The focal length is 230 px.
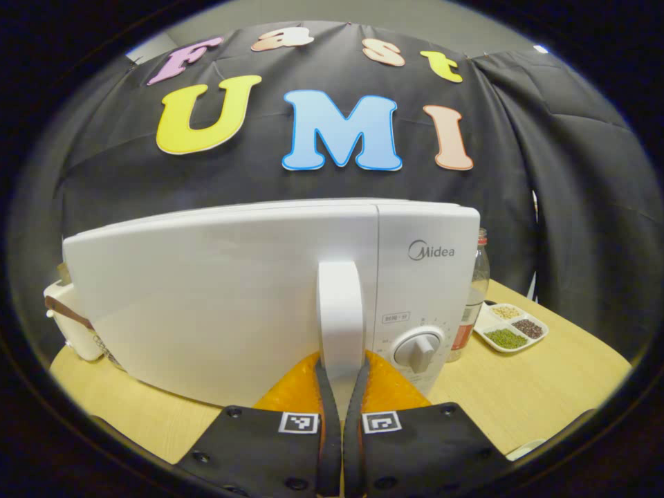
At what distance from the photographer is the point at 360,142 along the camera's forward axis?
0.620m

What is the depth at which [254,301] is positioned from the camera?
0.446 ft

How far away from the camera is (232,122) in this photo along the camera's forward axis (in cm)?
52.0

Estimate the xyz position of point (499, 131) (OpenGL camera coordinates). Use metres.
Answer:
(0.777, 0.638, -0.668)

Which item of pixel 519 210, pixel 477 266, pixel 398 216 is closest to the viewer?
pixel 398 216

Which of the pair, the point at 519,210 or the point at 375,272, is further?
the point at 519,210

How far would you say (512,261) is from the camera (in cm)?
74.9

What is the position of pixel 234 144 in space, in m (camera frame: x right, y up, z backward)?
(-0.288, 0.350, -0.539)

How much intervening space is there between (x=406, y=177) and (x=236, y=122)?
1.890ft

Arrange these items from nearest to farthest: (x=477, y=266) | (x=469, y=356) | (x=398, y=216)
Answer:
(x=398, y=216) → (x=477, y=266) → (x=469, y=356)

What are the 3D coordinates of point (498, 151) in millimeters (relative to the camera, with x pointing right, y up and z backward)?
(732, 501, -681)

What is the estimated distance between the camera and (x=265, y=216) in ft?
0.402

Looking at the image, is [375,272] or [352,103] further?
[352,103]

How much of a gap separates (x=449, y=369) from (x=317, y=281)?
1.055 feet

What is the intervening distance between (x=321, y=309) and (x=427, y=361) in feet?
0.363

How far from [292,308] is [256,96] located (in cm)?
75.0

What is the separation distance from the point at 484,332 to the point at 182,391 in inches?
19.66

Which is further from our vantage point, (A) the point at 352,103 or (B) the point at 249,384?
(A) the point at 352,103

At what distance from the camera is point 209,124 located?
0.506m

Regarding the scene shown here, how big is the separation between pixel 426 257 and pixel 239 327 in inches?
5.52

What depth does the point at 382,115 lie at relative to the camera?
61.2cm

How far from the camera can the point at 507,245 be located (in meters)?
0.729

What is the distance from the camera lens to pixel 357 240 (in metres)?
0.128
